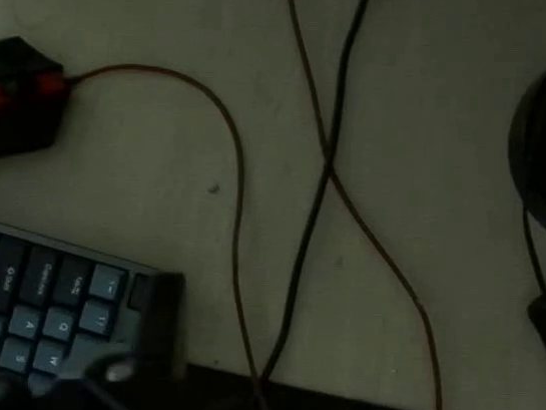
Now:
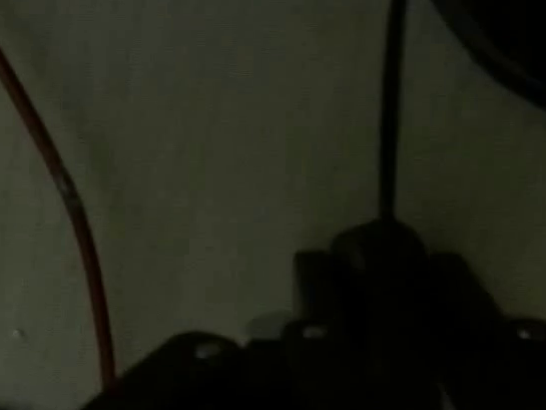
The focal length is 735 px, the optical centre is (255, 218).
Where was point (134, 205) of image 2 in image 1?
[436, 310]
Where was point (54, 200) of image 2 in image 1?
[406, 312]
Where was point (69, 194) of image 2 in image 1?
[417, 306]
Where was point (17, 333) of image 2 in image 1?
[394, 370]
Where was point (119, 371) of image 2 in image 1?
[438, 382]
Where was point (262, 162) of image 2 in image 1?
[484, 287]
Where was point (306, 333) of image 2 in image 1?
on the gripper
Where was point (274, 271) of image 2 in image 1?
[495, 330]
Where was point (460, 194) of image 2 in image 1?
out of view
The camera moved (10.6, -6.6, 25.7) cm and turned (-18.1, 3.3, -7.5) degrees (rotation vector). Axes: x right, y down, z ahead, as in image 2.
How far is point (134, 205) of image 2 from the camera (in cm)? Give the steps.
In image 1: (436, 310)
Lens distortion: small
Corrected for the turn = (436, 310) rotated by (18.1, -3.3, 7.5) degrees = (394, 97)
Shift in x = 394 - 134 = 260 px
Pixels from centre = 394 - 255 = 139 px
Depth = (focal length * move right - pixels from centre * move ahead) / shift = (735 * 10.6 - 139 * 25.7) / 260 = (7791 - 3572.3) / 260 = 4218.7 / 260 = 16.2 cm
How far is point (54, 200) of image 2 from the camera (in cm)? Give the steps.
In image 1: (406, 312)
Lens distortion: small
Corrected for the turn = (406, 312) rotated by (18.1, -3.3, 7.5) degrees = (365, 95)
Shift in x = 365 - 54 = 311 px
Pixels from centre = 365 - 255 = 110 px
Depth = (focal length * move right - pixels from centre * move ahead) / shift = (735 * 10.6 - 110 * 25.7) / 311 = (7791 - 2827) / 311 = 4964 / 311 = 16.0 cm
